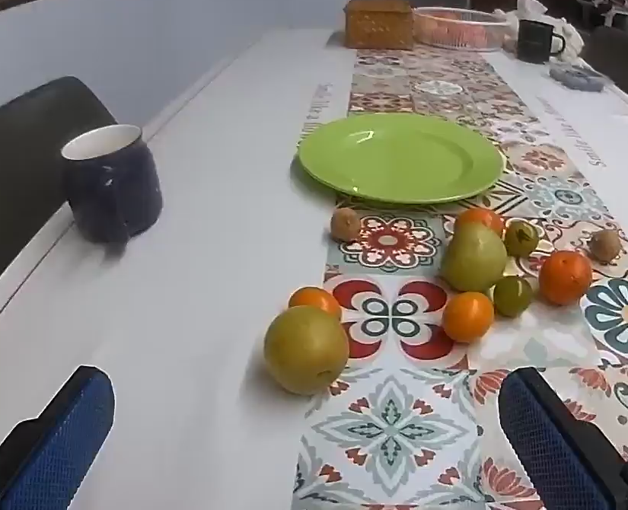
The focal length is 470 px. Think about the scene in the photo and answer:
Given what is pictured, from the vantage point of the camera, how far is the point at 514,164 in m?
0.508

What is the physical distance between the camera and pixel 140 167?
389mm

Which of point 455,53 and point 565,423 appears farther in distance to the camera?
point 455,53

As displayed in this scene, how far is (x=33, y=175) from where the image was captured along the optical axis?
1.579 feet

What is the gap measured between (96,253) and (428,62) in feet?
2.528

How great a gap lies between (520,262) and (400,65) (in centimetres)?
64.3

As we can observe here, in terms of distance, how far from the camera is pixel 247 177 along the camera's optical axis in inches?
19.49

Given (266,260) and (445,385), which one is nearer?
(445,385)

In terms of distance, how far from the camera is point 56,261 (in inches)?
15.20

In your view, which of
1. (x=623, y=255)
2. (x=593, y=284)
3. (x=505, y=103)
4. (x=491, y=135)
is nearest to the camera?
(x=593, y=284)

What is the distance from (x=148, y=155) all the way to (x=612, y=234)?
0.418 m

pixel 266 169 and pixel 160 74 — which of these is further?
pixel 160 74

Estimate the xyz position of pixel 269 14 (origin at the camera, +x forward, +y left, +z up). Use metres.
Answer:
(1.953, 0.205, 1.106)

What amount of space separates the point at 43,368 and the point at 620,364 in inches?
15.82

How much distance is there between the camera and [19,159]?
0.469 metres

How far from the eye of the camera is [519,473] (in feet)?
0.710

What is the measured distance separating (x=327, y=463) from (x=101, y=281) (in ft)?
0.789

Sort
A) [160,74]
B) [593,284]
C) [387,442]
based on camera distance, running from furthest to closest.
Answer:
[160,74] > [593,284] > [387,442]

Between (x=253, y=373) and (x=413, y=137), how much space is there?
0.377 meters

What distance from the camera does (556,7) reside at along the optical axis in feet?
6.609

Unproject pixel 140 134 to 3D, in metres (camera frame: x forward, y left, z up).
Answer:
(0.390, 0.156, 0.108)

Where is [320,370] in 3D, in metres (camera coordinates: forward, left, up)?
(0.248, -0.004, -0.062)

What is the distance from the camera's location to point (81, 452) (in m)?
0.086
